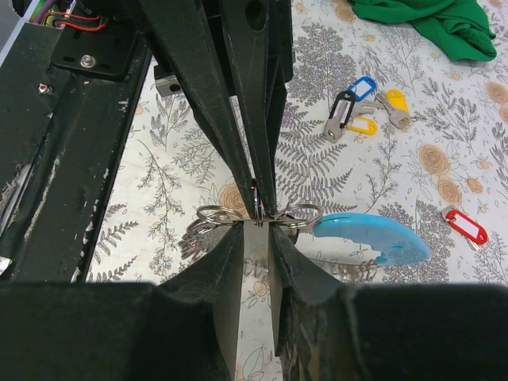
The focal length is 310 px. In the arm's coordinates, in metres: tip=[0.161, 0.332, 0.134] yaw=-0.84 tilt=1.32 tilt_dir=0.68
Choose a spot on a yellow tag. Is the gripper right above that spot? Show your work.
Yellow tag: at (395, 98)
Spot straight below the gripper: (255, 232)
Gap right in the image ≈ 0.198 m
Gap up in the image ≈ 0.223 m
Image right, in the arm's axes = (cos(yaw), sin(yaw)) = (cos(-0.84), sin(-0.84)) = (0.667, -0.745)
Image up, in the arm's axes = (-sin(yaw), cos(yaw)) = (0.745, 0.667)
Move = gap right · image right + gap up · image up = 0.198 · (0.667, -0.745) + 0.223 · (0.745, 0.667) = (0.298, 0.001) m
Goal = tip + move = (0.161, 0.332) + (0.298, 0.001) = (0.459, 0.333) m
Length of the move = √(0.298² + 0.001²) = 0.298 m
Lined up (within 0.02 m)? 0.298 ≥ 0.02, so no
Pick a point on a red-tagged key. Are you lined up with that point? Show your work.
Red-tagged key: at (459, 221)
Spot straight below the gripper: (255, 232)
Gap right in the image ≈ 0.243 m
Gap up in the image ≈ 0.066 m
Image right, in the arm's axes = (cos(yaw), sin(yaw)) = (cos(-0.84), sin(-0.84)) = (0.667, -0.745)
Image up, in the arm's axes = (-sin(yaw), cos(yaw)) = (0.745, 0.667)
Move = gap right · image right + gap up · image up = 0.243 · (0.667, -0.745) + 0.066 · (0.745, 0.667) = (0.211, -0.137) m
Goal = tip + move = (0.161, 0.332) + (0.211, -0.137) = (0.372, 0.195) m
Length of the move = √(0.211² + (-0.137)²) = 0.252 m
Lined up (within 0.02 m)? 0.252 ≥ 0.02, so no
